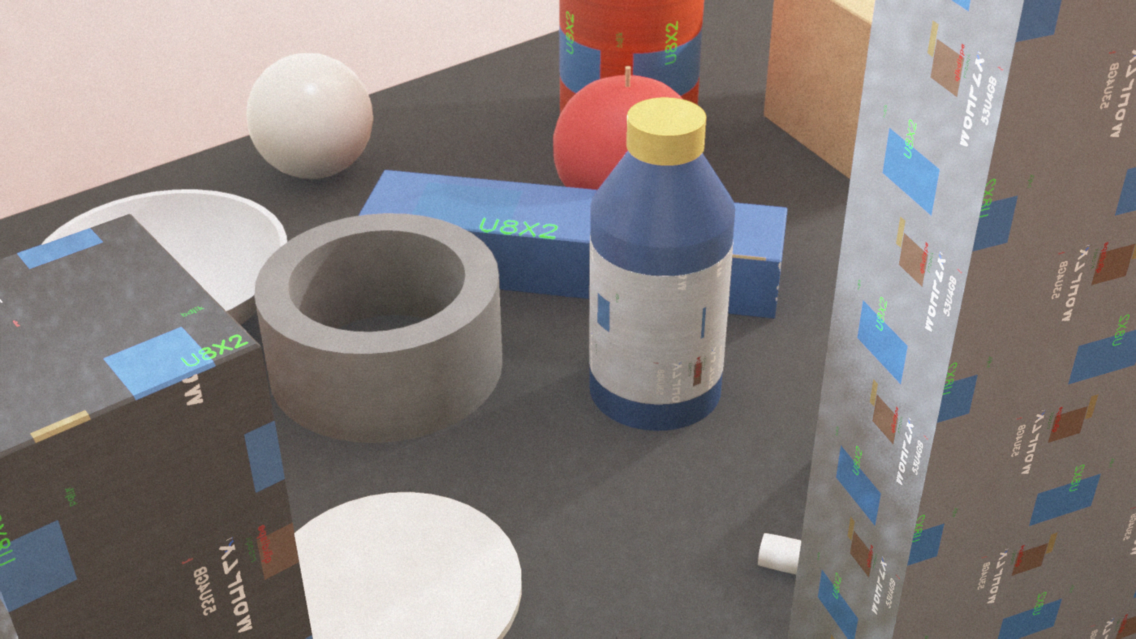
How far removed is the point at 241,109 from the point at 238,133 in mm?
20

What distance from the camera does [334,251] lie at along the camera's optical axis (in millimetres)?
620

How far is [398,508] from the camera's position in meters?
0.542

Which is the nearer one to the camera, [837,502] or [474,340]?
[837,502]

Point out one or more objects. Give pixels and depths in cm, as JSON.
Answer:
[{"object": "bottle", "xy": [660, 273], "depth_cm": 53.5}]

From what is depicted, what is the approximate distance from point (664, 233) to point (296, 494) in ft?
0.597

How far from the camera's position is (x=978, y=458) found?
37.0 cm

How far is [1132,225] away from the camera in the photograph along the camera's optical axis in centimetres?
33.9

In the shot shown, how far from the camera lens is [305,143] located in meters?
0.711

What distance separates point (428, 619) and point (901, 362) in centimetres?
21.6

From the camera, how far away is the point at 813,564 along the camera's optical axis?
44.4 cm

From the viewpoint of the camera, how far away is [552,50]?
876 millimetres

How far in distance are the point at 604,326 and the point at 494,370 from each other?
6.4cm

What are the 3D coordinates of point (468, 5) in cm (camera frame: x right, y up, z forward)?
(-8.4, 26.5, 115.6)

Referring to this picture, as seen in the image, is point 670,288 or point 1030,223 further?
point 670,288

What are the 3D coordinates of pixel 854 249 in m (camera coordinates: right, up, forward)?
(0.078, 0.019, 0.373)

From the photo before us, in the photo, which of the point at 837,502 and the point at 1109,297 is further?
the point at 837,502

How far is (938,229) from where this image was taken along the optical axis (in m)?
0.333
